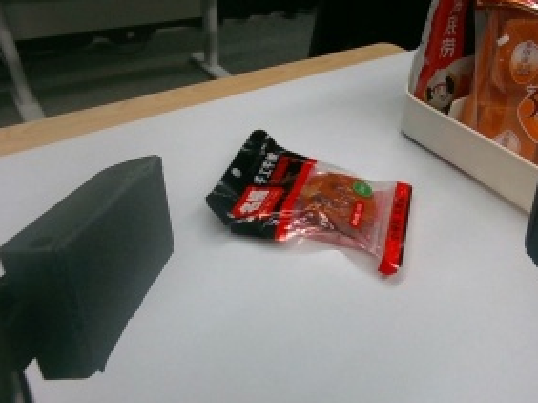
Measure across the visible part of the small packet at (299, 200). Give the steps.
Actual span ≈ 15.1 cm
Edge pixels: (226, 173), (403, 238)
Span in pixels = √((403 - 226)² + (238 - 173)²) = 189 px
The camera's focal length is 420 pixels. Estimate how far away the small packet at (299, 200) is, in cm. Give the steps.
Depth = focal length · actual span / span in pixels = 420 · 15.1 / 189 = 33.6 cm
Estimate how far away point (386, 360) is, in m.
0.253
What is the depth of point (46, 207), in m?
0.303
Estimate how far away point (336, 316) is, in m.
0.271
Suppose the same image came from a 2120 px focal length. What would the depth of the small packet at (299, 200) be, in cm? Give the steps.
Depth = focal length · actual span / span in pixels = 2120 · 15.1 / 189 = 169.4 cm
